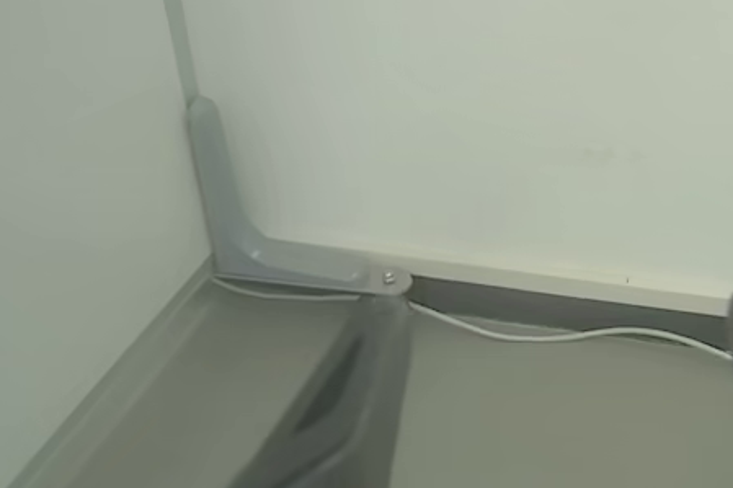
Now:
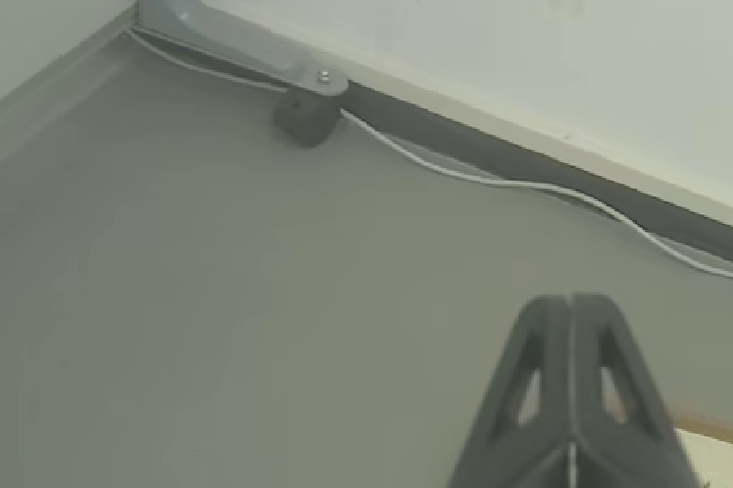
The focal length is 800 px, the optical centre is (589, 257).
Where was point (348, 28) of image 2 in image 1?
[403, 228]
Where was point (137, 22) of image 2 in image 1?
[216, 269]
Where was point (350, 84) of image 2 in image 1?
[414, 278]
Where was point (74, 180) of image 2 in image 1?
[182, 427]
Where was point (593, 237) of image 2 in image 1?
[674, 370]
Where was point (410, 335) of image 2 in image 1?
out of view
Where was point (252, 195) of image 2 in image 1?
hidden
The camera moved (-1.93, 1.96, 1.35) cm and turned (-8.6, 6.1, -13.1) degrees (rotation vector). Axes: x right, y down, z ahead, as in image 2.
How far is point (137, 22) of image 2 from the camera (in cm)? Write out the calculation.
Same point in image 1: (216, 269)
Lens distortion: too large to triangulate
Depth by eye ≈ 76.0 cm
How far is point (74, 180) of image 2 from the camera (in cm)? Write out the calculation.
Same point in image 1: (182, 427)
Lens distortion: too large to triangulate
Depth by eye ≈ 67.4 cm
